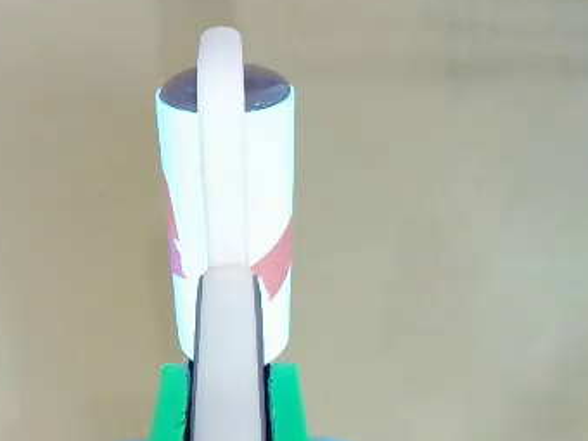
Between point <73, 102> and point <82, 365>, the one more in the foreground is point <73, 102>.
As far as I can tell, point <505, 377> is 507 millimeters from the camera.
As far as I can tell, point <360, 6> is 374 millimeters from the camera.
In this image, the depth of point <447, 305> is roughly 464 millimeters.
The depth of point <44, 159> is 358 millimeters.
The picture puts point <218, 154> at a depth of 148 millimeters.
